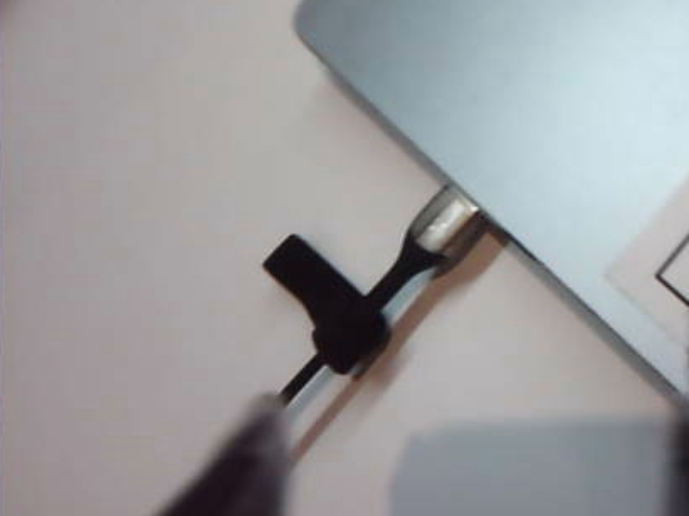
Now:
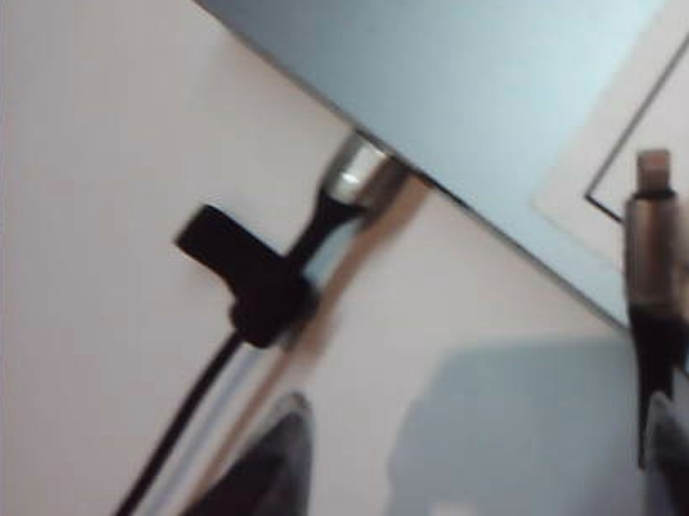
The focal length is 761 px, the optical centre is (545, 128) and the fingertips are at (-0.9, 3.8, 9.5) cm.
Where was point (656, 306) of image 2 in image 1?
out of view
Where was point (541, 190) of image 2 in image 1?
[617, 265]
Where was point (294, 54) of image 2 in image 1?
[399, 110]
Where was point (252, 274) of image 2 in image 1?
[333, 305]
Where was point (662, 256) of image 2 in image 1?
out of view
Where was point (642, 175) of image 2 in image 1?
out of view
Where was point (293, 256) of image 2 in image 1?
[374, 295]
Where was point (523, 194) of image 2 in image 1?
[600, 265]
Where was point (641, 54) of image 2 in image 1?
out of view
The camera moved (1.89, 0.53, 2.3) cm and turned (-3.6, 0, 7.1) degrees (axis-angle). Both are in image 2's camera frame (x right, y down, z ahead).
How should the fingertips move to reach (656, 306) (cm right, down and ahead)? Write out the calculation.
Match in image 1: out of view, so can't triangulate
Estimated depth ≈ 11.9 cm
Right of the camera = (x - centre x) · depth / focal length = (656 - 545) · 11.9 / 761 = 1.7 cm
Down from the camera = (y - centre y) · depth / focal length = (306 - 128) · 11.9 / 761 = 2.8 cm
From the fingertips = (right, down, depth) - fingertips = (1.7, 2.8, 11.9) - (-0.9, 3.8, 9.5) = (2.6, -1.0, 2.4) cm
If I closed now, would that point be between the fingertips? no
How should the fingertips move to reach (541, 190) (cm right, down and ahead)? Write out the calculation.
Match in image 1: (617, 265)
Lens distortion: small
Corrected for the turn = (617, 265) rotated by (3.6, 0, -7.1) degrees = (630, 206)
Shift in x = 630 - 541 = 89 px
Pixels from centre = 630 - 545 = 85 px
Depth = (focal length · move right - pixels from centre · move ahead) / shift = (761 · 1.89 - 85 · 2.3) / 89 = (1438.29 - 195.5) / 89 = 1242.79 / 89 = 14.0 cm
Right of the camera = (x - centre x) · depth / focal length = (541 - 545) · 14.0 / 761 = -0.1 cm
Down from the camera = (y - centre y) · depth / focal length = (190 - 128) · 14.0 / 761 = 1.1 cm
From the fingertips = (right, down, depth) - fingertips = (-0.1, 1.1, 14.0) - (-0.9, 3.8, 9.5) = (0.8, -2.7, 4.5) cm
If I closed now, would that point be between the fingertips? no
